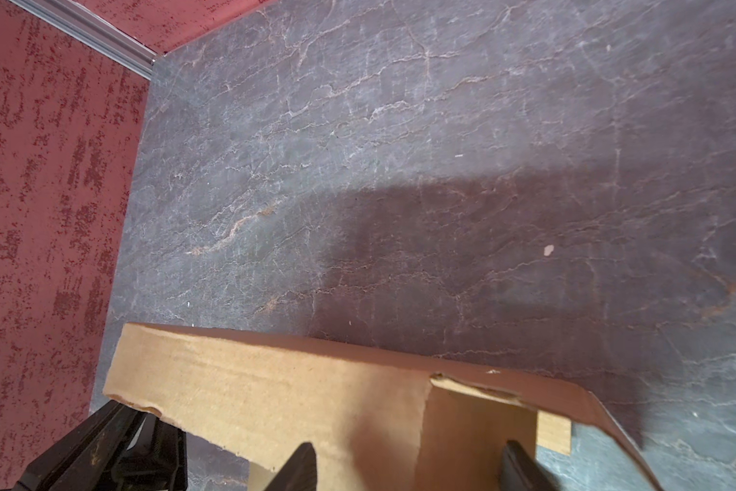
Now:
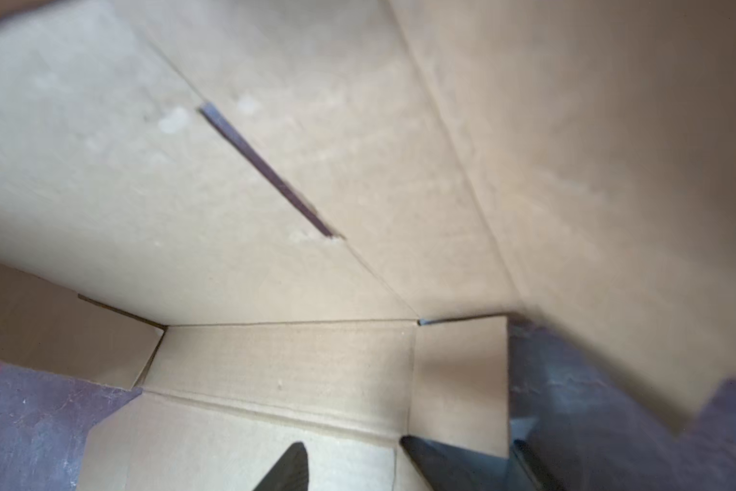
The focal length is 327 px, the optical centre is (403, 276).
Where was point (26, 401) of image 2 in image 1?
hidden
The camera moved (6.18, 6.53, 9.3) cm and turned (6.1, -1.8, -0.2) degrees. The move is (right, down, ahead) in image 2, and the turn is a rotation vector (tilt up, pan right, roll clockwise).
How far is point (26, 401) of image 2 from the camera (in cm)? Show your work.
Match in image 1: hidden, so can't triangulate
Depth: about 35.0 cm
